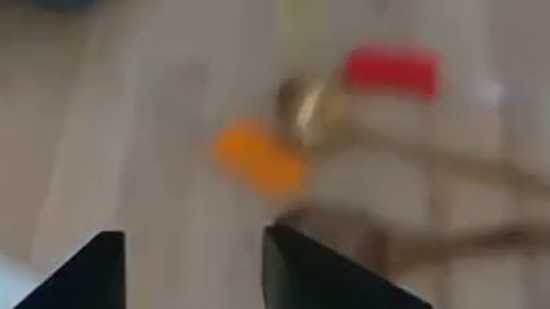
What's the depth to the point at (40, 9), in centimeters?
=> About 50.1 cm.
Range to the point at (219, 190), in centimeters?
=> Estimated at 43.0 cm.
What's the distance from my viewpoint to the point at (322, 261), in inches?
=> 3.7 in.
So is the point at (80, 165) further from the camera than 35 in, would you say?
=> No
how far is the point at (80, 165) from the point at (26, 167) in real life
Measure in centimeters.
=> approx 3.7 cm
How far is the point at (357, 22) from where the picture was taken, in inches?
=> That's 20.1 in.
